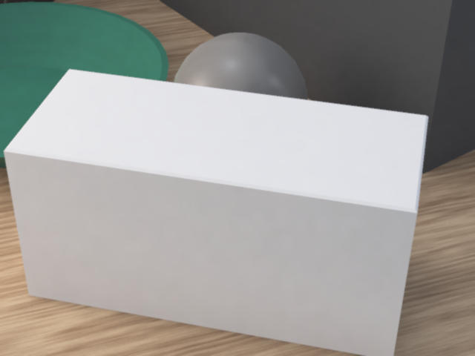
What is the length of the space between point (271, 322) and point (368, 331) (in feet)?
0.105

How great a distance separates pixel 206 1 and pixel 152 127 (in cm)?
20.0

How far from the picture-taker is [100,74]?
31.4 centimetres

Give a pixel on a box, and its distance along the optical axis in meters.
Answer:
[220,208], 0.269 meters

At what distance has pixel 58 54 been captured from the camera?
0.442 metres

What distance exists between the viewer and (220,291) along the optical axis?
290 millimetres

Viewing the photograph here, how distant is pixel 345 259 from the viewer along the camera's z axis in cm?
26.9

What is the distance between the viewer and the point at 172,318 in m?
0.302

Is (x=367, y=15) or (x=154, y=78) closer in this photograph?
(x=367, y=15)

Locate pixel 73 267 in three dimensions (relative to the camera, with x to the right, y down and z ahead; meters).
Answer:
(-0.056, 0.030, 0.299)

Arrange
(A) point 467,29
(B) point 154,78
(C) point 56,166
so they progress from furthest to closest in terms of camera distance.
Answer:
(B) point 154,78, (A) point 467,29, (C) point 56,166

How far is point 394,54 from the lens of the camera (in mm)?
365

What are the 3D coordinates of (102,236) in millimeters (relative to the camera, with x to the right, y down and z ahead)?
(-44, 19, 288)

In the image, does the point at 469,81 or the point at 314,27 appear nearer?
the point at 469,81

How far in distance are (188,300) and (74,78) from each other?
8.8cm

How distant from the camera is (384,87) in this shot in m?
0.377

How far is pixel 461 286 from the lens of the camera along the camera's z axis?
0.320 m

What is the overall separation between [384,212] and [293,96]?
104 millimetres
